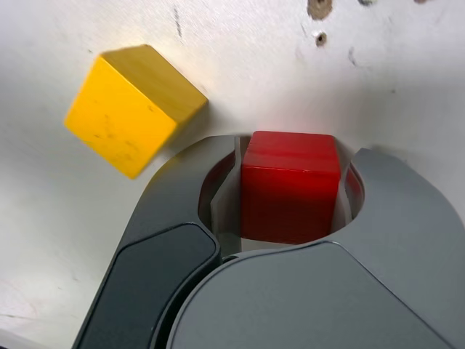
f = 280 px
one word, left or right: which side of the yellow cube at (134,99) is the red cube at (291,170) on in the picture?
Right
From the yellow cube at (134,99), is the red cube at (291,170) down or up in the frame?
Down
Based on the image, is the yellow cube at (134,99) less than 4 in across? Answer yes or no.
Yes
